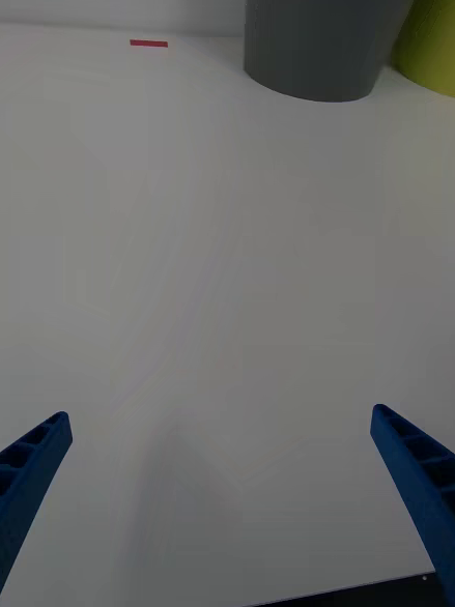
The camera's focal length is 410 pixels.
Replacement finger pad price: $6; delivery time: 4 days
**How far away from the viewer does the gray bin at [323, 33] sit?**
I'd say 15.3 inches.

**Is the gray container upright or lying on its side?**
Upright

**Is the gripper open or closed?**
Open

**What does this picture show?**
A white surface seen between two blue gripper fingers, with a gray container, part of a yellow-green one and a small red strip near the far edge.

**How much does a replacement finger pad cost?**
A replacement finger pad costs $6.

